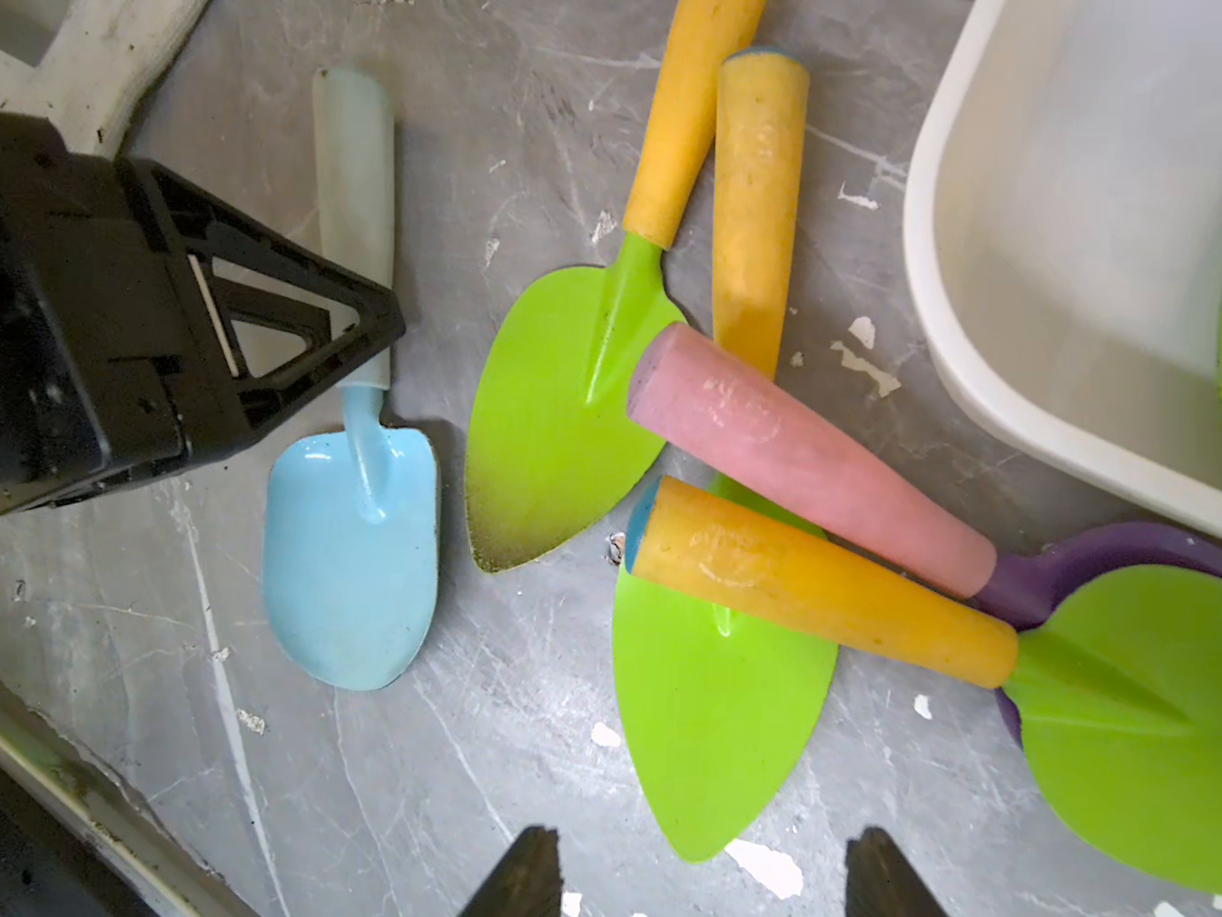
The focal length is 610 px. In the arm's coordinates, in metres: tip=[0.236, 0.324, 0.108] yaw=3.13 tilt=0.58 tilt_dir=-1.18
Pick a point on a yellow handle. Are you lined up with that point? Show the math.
Yellow handle: pixel (761, 90)
Going straight down, the gripper lands at: (763, 710)
Error right in the image ~ 0.004 m
Error up in the image ~ 0.159 m
Image right, in the arm's axes = (cos(yaw), sin(yaw)) = (cos(3.13), sin(3.13)) = (-1.000, 0.012)
Image up, in the arm's axes = (-sin(yaw), cos(yaw)) = (-0.012, -1.000)
Move = error right * image right + error up * image up = 0.004 * (-1.000, 0.012) + 0.159 * (-0.012, -1.000) = (-0.006, -0.159) m
Target = tip + move = (0.236, 0.324) + (-0.006, -0.159) = (0.230, 0.165) m
Distance to move = sqrt((-0.006)**2 + (-0.159)**2) = 0.159 m
Lined up (within 0.02 m)? 0.159 >= 0.02, so no
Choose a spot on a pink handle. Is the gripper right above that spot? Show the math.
Pink handle: pixel (706, 404)
Going straight down, the gripper lands at: (763, 710)
Error right in the image ~ -0.007 m
Error up in the image ~ 0.077 m
Image right, in the arm's axes = (cos(yaw), sin(yaw)) = (cos(3.13), sin(3.13)) = (-1.000, 0.012)
Image up, in the arm's axes = (-sin(yaw), cos(yaw)) = (-0.012, -1.000)
Move = error right * image right + error up * image up = -0.007 * (-1.000, 0.012) + 0.077 * (-0.012, -1.000) = (0.006, -0.077) m
Target = tip + move = (0.236, 0.324) + (0.006, -0.077) = (0.242, 0.247) m
Distance to move = sqrt(0.006**2 + (-0.077)**2) = 0.077 m
Lined up (within 0.02 m)? 0.077 >= 0.02, so no
